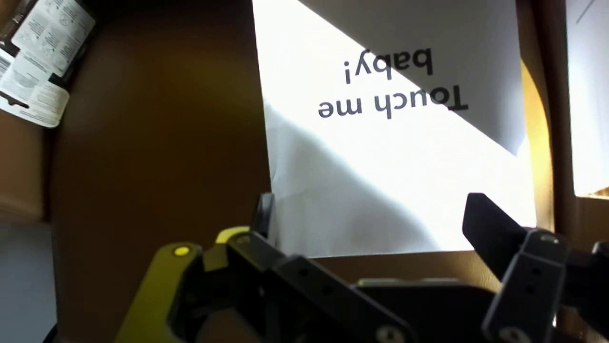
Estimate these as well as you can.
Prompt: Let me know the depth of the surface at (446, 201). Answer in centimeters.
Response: 31 centimeters

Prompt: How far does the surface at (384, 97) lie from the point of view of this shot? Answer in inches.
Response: 12 inches

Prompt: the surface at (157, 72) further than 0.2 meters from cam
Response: yes

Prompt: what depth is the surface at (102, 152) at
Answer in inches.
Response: 16 inches

